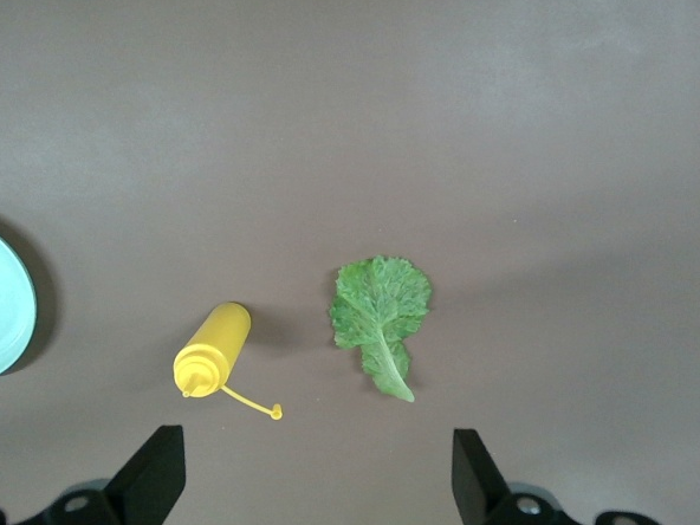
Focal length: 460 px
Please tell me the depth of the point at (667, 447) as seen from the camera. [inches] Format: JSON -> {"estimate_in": 23.7}
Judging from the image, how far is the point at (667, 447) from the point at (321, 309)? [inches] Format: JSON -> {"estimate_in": 19.9}
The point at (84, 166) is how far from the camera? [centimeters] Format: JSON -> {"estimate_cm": 48.3}
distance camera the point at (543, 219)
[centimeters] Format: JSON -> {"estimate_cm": 52.6}
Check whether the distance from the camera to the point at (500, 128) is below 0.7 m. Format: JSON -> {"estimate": true}
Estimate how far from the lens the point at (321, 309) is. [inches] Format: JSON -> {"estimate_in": 21.0}
